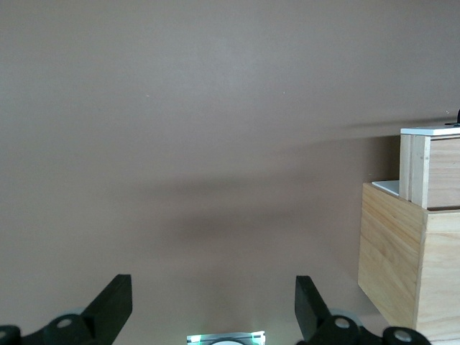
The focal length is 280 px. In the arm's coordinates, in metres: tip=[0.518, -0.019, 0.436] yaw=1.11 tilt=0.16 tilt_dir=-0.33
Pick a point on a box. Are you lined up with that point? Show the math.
Box: at (410, 247)
Where the gripper would land: (222, 155)
Gap right in the image ≈ 0.307 m
Gap up in the image ≈ -0.130 m
Image right, in the arm's axes = (cos(yaw), sin(yaw)) = (cos(1.11), sin(1.11)) = (0.445, 0.896)
Image up, in the arm's axes = (-sin(yaw), cos(yaw)) = (-0.896, 0.445)
Move = gap right × image right + gap up × image up = 0.307 × (0.445, 0.896) + (-0.130) × (-0.896, 0.445) = (0.253, 0.217) m
New position = tip + move = (0.518, -0.019) + (0.253, 0.217) = (0.771, 0.198) m
Distance to move = √(0.253² + 0.217²) = 0.333 m
Lined up (within 0.02 m)? 0.333 ≥ 0.02, so no
